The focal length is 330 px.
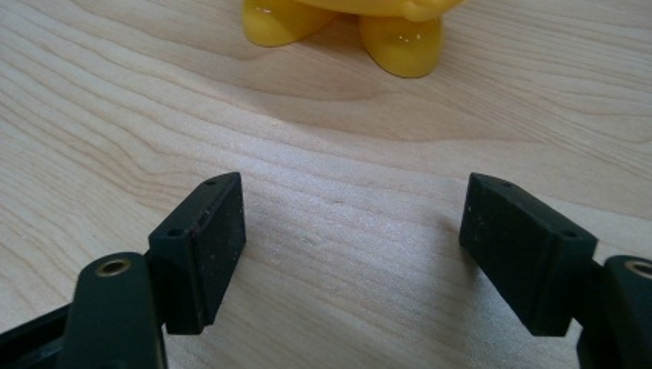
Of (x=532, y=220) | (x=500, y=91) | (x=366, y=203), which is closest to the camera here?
(x=532, y=220)

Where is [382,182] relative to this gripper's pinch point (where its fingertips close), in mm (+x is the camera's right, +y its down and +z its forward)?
(10, -9, 1)

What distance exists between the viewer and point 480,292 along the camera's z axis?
0.315 ft

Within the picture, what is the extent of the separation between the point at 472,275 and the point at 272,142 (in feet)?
0.259

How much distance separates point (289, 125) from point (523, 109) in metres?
0.091

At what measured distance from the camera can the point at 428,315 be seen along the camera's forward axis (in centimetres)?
9.3

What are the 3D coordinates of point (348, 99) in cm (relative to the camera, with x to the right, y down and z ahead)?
(0.9, -3.4, 13.1)

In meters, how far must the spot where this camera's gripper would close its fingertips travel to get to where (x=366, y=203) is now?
0.006

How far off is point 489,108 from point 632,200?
0.182 ft

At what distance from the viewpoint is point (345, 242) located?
0.103 m

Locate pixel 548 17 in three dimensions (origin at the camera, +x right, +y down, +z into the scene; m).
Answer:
(0.105, -0.079, 0.156)

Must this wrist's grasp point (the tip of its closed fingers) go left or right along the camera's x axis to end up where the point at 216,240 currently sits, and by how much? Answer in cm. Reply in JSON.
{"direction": "left", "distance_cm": 3.3}

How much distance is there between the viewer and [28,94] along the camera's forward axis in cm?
13.3

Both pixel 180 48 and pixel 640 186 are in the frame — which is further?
pixel 180 48

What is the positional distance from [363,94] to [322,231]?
0.195 feet

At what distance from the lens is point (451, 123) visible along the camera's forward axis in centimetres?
12.5

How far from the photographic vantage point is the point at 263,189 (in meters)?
0.112

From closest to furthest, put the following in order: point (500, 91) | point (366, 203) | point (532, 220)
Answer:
point (532, 220)
point (366, 203)
point (500, 91)

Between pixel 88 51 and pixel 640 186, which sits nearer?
pixel 640 186

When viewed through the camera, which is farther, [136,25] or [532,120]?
[136,25]

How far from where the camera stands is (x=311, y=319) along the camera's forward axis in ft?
0.304

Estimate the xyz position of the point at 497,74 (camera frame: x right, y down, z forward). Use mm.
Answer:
(72, -46, 138)

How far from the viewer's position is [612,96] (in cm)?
13.3

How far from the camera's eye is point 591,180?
0.375 ft

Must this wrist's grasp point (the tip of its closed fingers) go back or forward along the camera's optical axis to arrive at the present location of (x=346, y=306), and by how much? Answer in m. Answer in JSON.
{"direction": "back", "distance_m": 0.018}

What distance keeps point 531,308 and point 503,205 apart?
2.2cm

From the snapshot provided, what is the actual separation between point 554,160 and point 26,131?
7.63 inches
